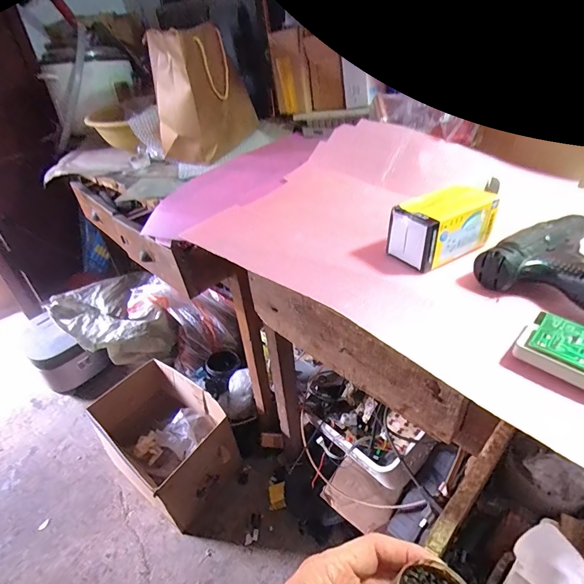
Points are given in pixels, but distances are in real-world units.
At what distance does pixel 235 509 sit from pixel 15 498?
0.644 m

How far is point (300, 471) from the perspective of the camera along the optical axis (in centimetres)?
99.4

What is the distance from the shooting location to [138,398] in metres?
1.094

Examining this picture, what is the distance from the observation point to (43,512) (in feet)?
3.335

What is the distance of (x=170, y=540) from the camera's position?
951 mm

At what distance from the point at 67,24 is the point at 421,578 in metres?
1.900

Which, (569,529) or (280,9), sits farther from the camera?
(280,9)

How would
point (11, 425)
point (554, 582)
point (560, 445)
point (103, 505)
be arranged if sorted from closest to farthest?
1. point (560, 445)
2. point (554, 582)
3. point (103, 505)
4. point (11, 425)

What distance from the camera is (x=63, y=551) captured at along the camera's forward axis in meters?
0.935

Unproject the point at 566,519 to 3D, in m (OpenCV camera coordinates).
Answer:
(0.270, 0.223, 0.353)

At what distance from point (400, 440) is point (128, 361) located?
0.952m

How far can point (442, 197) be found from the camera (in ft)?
1.444

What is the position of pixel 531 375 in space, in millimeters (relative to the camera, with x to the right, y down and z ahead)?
(206, 72, 310)

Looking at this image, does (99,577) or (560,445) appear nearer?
(560,445)

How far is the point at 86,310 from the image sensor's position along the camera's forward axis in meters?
1.269

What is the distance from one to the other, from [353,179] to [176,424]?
841 mm

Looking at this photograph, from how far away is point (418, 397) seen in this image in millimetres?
469

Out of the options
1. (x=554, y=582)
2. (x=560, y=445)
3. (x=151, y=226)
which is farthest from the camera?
(x=151, y=226)

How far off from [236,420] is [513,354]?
96.5cm

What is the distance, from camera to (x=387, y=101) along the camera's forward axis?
2.368 feet

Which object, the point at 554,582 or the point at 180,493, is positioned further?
the point at 180,493

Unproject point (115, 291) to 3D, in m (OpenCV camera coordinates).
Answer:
(-0.667, -0.001, 1.356)

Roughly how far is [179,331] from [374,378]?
91.8 cm
